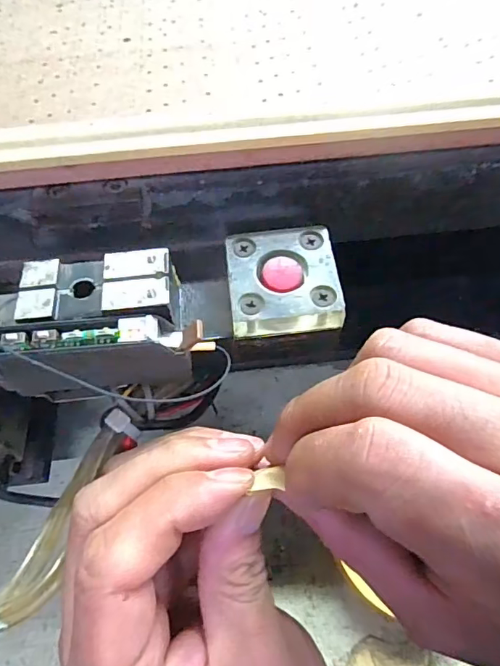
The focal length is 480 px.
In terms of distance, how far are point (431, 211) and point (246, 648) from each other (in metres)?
0.172

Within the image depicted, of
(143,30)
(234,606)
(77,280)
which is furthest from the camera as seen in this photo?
(143,30)

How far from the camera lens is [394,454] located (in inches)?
4.24

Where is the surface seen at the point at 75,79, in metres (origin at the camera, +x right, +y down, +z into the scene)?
(-0.070, -0.101, 0.192)

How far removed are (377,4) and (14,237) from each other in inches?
7.44

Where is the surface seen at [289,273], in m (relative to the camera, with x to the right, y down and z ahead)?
(0.015, -0.022, 0.179)

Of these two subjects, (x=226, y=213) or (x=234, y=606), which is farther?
(x=226, y=213)

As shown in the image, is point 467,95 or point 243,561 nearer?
point 243,561

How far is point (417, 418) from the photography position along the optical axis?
120mm

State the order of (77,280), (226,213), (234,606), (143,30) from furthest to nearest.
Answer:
1. (143,30)
2. (226,213)
3. (77,280)
4. (234,606)

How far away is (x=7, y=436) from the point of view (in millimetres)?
218

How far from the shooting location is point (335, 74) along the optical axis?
190 millimetres

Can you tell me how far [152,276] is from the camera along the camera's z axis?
0.163 metres

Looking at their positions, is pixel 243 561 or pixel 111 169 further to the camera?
pixel 111 169

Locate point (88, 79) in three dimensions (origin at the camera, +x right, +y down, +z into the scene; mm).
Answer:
(-64, -101, 192)

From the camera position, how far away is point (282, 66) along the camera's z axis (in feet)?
0.633

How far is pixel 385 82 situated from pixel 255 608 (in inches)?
7.56

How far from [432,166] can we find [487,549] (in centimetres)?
13.7

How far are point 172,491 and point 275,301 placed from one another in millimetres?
73

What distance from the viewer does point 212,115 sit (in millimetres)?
177

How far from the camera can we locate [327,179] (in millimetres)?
182

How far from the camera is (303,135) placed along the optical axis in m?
0.177

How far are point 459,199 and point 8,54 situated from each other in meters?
0.198
